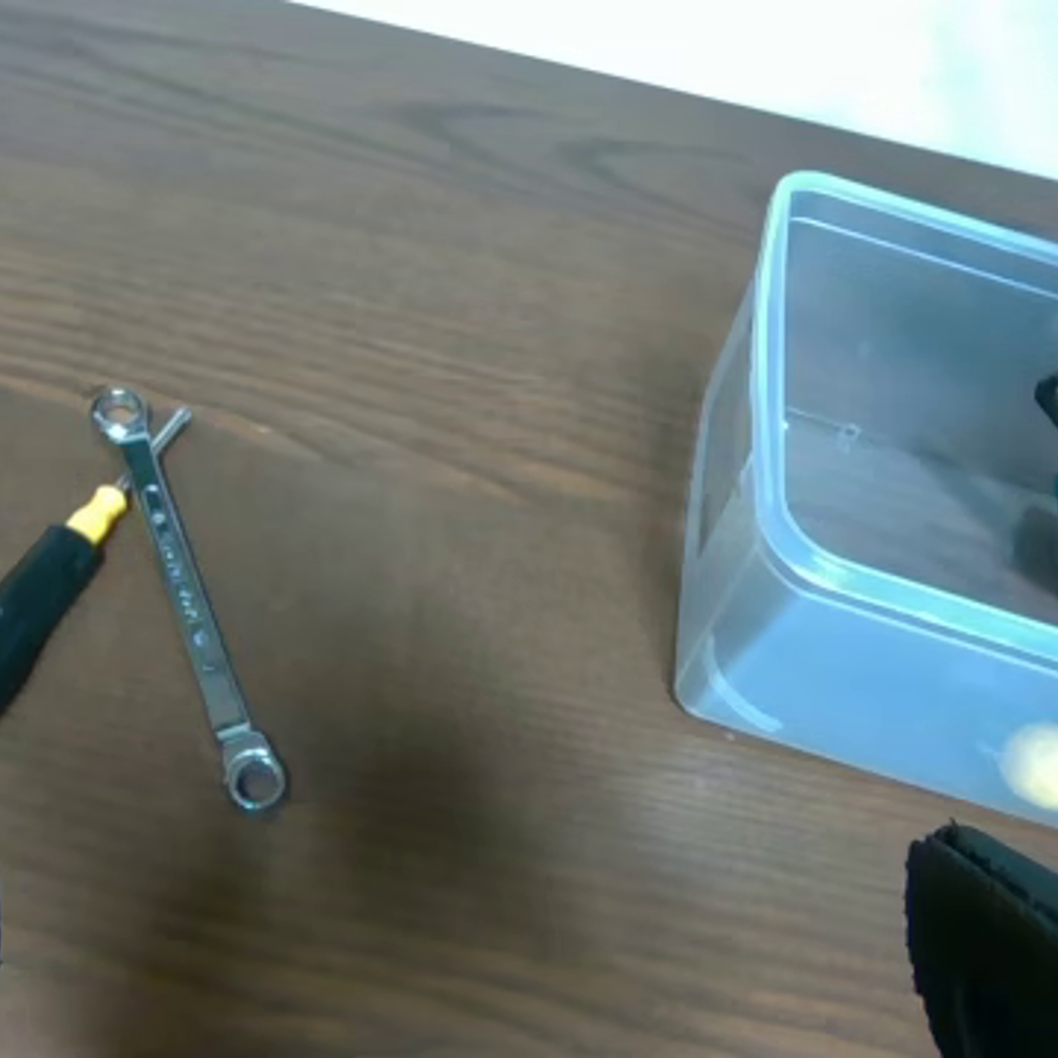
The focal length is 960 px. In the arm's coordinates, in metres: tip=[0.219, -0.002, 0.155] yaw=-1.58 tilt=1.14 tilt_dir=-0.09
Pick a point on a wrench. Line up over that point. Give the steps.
Wrench: at (119, 409)
Spot straight below the gripper: below the image
Gap right in the image ≈ -0.094 m
Gap up in the image ≈ 0.218 m
Image right, in the arm's axes = (cos(yaw), sin(yaw)) = (cos(-1.58), sin(-1.58)) = (-0.009, -1.000)
Image up, in the arm's axes = (-sin(yaw), cos(yaw)) = (1.000, -0.009)
Move = gap right * image right + gap up * image up = -0.094 * (-0.009, -1.000) + 0.218 * (1.000, -0.009) = (0.219, 0.092) m
Target = tip + move = (0.219, -0.002) + (0.219, 0.092) = (0.438, 0.090) m
Distance to move = sqrt(0.219^2 + 0.092^2) = 0.238 m
Lined up to begin with (within 0.02 m)? 0.238 >= 0.02, so no
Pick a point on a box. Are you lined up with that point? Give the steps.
Box: at (903, 642)
Spot straight below the gripper: below the image
Gap right in the image ≈ 0.125 m
Gap up in the image ≈ 0.090 m
Image right, in the arm's axes = (cos(yaw), sin(yaw)) = (cos(-1.58), sin(-1.58)) = (-0.009, -1.000)
Image up, in the arm's axes = (-sin(yaw), cos(yaw)) = (1.000, -0.009)
Move = gap right * image right + gap up * image up = 0.125 * (-0.009, -1.000) + 0.090 * (1.000, -0.009) = (0.089, -0.126) m
Target = tip + move = (0.219, -0.002) + (0.089, -0.126) = (0.308, -0.128) m
Distance to move = sqrt(0.089^2 + (-0.126)^2) = 0.154 m
Lined up (within 0.02 m)? 0.154 >= 0.02, so no
